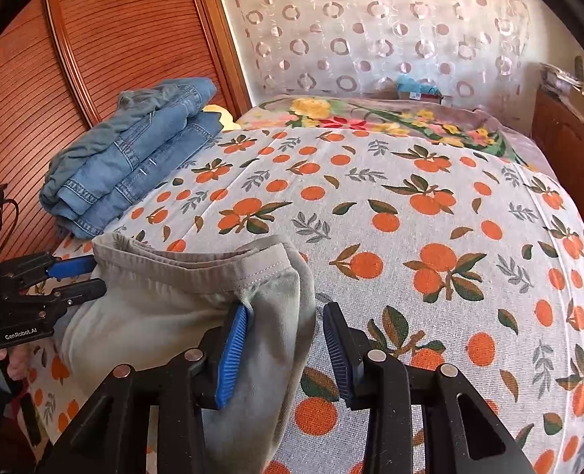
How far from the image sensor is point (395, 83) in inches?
59.79

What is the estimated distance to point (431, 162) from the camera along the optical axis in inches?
9.44

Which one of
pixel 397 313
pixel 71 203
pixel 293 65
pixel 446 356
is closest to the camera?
pixel 446 356

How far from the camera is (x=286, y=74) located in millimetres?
1804

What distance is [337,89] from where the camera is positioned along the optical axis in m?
1.74

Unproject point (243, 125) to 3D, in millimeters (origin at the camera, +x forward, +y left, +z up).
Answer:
(1063, 214, 511)

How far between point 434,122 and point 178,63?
1.10 m

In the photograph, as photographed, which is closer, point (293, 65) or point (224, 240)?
point (224, 240)

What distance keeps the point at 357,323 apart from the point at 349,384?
75mm

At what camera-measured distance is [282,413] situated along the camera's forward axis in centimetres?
10.1

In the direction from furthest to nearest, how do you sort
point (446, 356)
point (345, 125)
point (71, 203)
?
point (345, 125) → point (71, 203) → point (446, 356)

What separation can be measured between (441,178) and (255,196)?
0.620 feet

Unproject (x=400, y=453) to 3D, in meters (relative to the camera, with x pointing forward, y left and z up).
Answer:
(0.038, -0.025, -0.048)

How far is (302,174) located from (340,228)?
93 millimetres

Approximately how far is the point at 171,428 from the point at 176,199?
0.903 ft

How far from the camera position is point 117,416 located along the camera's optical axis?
44 mm

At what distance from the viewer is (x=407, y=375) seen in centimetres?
6.5

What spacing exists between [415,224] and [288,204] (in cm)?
11.3

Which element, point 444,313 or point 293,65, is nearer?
point 444,313

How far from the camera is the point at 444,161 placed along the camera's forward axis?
0.24 m

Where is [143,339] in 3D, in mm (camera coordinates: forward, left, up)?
(136, 97, -66)

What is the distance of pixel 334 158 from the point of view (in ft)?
0.91

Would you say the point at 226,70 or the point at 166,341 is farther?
the point at 226,70
